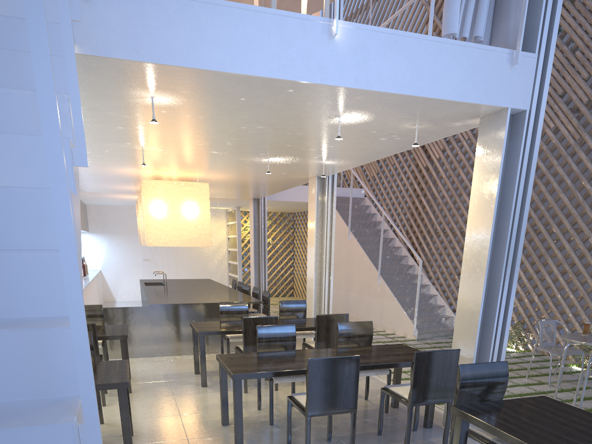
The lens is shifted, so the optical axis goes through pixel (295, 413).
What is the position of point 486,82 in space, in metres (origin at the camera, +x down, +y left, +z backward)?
(-1.10, -0.64, -1.59)

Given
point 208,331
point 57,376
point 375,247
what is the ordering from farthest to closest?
point 375,247 → point 208,331 → point 57,376

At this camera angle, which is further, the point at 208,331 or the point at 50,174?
the point at 208,331

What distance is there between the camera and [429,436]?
2.04 meters

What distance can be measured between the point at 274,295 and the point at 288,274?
0.39 meters

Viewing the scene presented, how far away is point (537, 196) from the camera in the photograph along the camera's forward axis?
3.54 metres

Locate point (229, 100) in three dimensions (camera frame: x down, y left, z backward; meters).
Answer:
(-1.06, 0.22, -1.61)

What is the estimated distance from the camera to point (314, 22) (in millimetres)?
1371

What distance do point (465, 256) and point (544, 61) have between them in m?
0.67

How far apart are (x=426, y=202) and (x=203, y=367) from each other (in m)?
3.19

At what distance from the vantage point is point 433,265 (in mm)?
4608

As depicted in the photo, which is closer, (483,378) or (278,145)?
(483,378)

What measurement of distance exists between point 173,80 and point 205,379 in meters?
1.52

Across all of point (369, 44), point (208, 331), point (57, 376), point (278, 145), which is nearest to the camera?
point (57, 376)

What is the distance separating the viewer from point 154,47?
1270 millimetres

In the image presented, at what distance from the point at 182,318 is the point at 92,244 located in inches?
150

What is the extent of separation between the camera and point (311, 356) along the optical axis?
2032 mm

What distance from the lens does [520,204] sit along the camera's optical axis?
177 cm

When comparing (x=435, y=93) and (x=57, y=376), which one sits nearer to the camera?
(x=57, y=376)

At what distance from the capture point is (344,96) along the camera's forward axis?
1543 millimetres

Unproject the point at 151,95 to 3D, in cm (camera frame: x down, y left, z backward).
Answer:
(-104, 48, -156)

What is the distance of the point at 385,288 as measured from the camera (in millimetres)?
4449

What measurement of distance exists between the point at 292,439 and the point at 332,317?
3.03 feet
